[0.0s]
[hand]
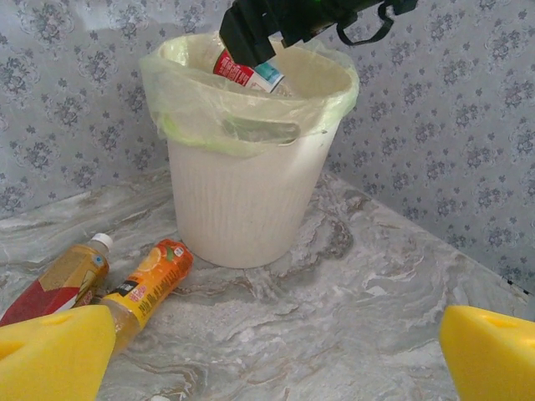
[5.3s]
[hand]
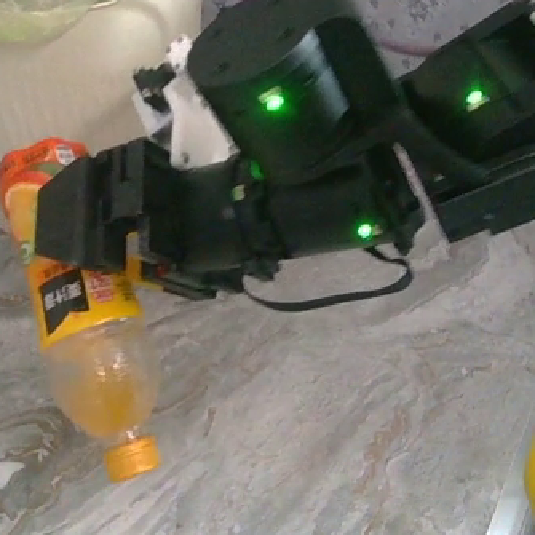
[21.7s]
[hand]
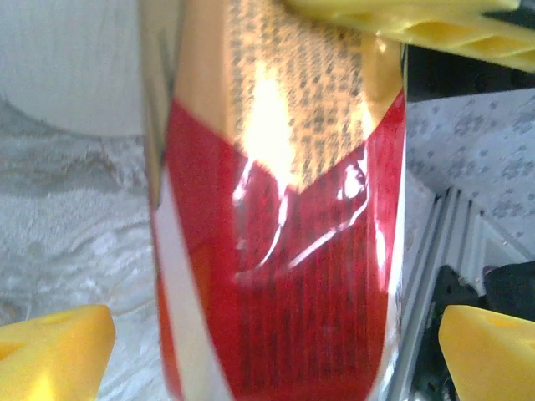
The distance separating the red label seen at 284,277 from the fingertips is 31 mm.
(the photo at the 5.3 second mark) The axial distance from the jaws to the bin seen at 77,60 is 373 mm.
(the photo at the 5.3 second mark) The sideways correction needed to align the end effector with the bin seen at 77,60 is 94 mm left.
